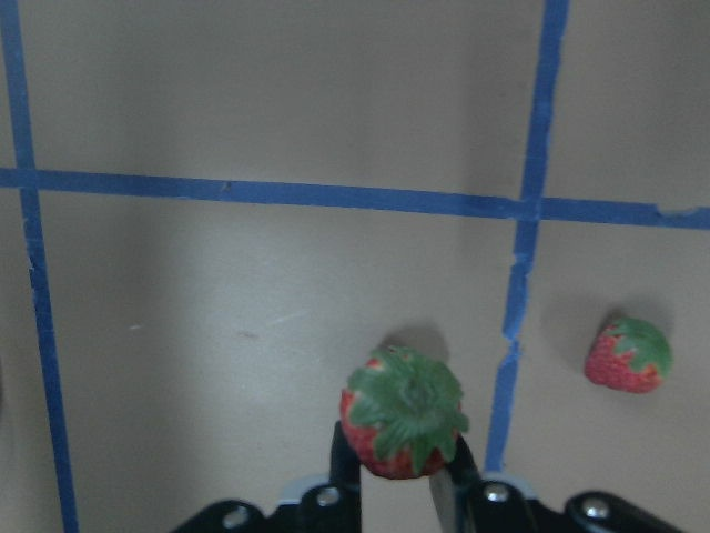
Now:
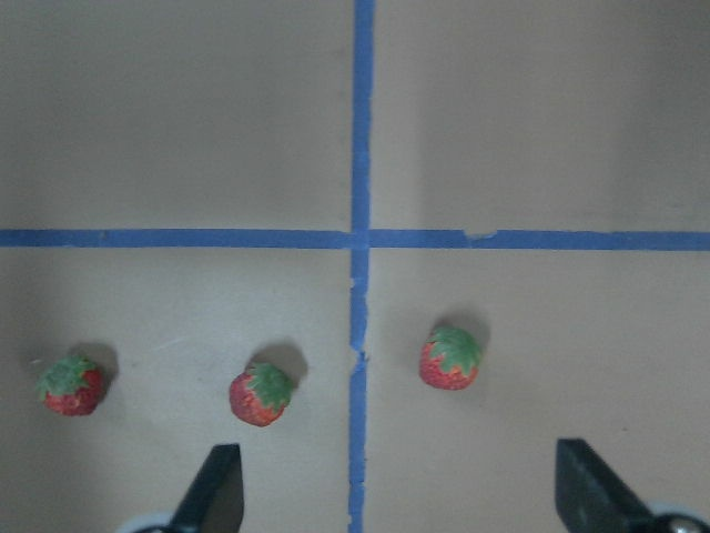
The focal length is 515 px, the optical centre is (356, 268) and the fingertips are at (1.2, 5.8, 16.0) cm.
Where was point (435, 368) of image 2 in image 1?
[621, 366]
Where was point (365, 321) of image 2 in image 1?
[524, 305]
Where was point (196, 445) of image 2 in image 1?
[311, 433]
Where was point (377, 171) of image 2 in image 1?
[560, 127]
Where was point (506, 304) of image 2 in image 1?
[699, 296]
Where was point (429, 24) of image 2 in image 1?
out of view
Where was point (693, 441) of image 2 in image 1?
out of view
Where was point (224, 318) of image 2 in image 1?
[357, 291]
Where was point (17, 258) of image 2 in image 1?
[124, 208]
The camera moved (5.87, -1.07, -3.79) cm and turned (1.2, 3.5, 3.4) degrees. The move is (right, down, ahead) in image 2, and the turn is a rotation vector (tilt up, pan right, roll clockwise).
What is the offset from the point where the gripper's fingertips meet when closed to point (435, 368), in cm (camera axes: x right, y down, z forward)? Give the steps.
Same point in image 1: (621, 366)
Lens distortion: small
Corrected for the turn = (621, 366) rotated by (-1.2, -3.5, -3.4) degrees = (589, 360)
Disparity in x = 589 − 435 = 154 px
Pixels from centre = 589 − 356 = 233 px
Depth = (focal length × move right − pixels from centre × move ahead) ÷ disparity = (515 × 5.87 − 233 × (-3.79)) ÷ 154 = (3023.05 − (-883.07)) ÷ 154 = 3906.12 ÷ 154 = 25.4 cm
Right of the camera = (x − centre x) × depth ÷ focal length = (435 − 356) × 25.4 ÷ 515 = 3.9 cm
Down from the camera = (y − centre y) × depth ÷ focal length = (368 − 268) × 25.4 ÷ 515 = 4.9 cm
Offset = (right, down, depth) − fingertips = (3.9, 4.9, 25.4) − (1.2, 5.8, 16.0) = (2.7, -0.9, 9.4) cm
Would closing now pinch that exact spot? no
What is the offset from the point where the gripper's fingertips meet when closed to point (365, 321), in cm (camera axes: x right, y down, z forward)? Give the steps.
Same point in image 1: (524, 305)
Lens distortion: small
Corrected for the turn = (524, 305) rotated by (-1.2, -3.5, -3.4) degrees = (492, 306)
Disparity in x = 492 − 365 = 127 px
Pixels from centre = 492 − 356 = 136 px
Depth = (focal length × move right − pixels from centre × move ahead) ÷ disparity = (515 × 5.87 − 136 × (-3.79)) ÷ 127 = (3023.05 − (-515.44)) ÷ 127 = 3538.49 ÷ 127 = 27.9 cm
Right of the camera = (x − centre x) × depth ÷ focal length = (365 − 356) × 27.9 ÷ 515 = 0.5 cm
Down from the camera = (y − centre y) × depth ÷ focal length = (321 − 268) × 27.9 ÷ 515 = 2.9 cm
Offset = (right, down, depth) − fingertips = (0.5, 2.9, 27.9) − (1.2, 5.8, 16.0) = (-0.7, -2.9, 11.9) cm
Would closing now pinch that exact spot? no
